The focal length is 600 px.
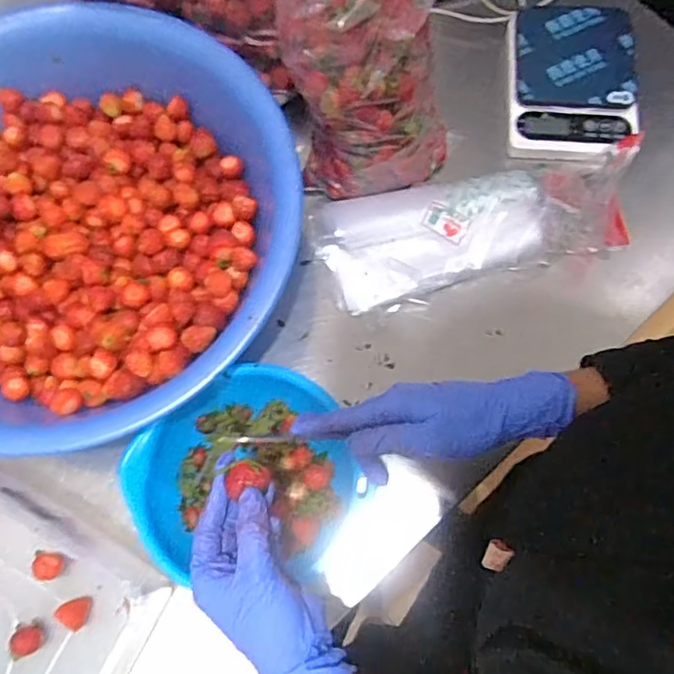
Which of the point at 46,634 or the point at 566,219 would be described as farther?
the point at 566,219

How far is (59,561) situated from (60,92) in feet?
1.509

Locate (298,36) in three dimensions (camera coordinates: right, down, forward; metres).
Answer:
(-0.030, -0.234, 0.465)

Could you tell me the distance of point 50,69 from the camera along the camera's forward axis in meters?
0.597

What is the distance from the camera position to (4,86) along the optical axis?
59.3 cm

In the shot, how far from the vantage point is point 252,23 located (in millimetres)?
573

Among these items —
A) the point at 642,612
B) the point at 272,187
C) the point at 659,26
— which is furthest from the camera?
the point at 659,26

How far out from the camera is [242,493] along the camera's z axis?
0.378m

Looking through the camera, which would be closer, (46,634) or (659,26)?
(46,634)

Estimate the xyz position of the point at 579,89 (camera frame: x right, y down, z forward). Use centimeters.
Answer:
(26.5, -27.1, 65.3)

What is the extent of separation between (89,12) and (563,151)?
1.630ft

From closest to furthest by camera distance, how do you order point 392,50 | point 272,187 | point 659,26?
point 392,50 → point 272,187 → point 659,26

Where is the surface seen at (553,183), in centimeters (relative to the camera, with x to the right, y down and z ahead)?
(21.7, -15.4, 59.8)

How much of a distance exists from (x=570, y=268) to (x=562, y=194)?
0.259 feet

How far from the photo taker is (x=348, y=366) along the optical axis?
1.937 feet

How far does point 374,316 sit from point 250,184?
0.179 m

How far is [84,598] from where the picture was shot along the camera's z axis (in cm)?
53.1

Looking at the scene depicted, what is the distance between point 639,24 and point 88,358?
2.319 ft

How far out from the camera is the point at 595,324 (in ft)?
1.941

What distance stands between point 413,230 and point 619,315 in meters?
0.224

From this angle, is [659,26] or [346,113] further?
[659,26]

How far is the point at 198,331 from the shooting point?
0.509m

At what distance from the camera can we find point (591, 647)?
0.364 metres
